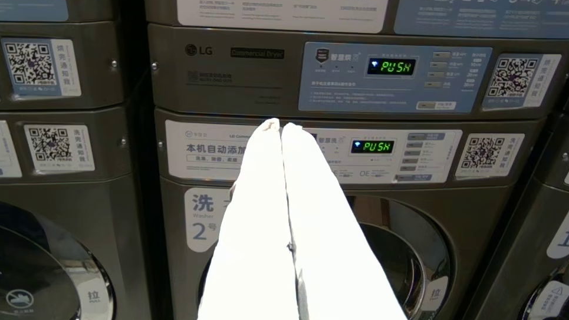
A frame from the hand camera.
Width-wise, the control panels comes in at 10 cm.
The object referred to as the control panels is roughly 28 cm long.
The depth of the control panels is 57 cm.
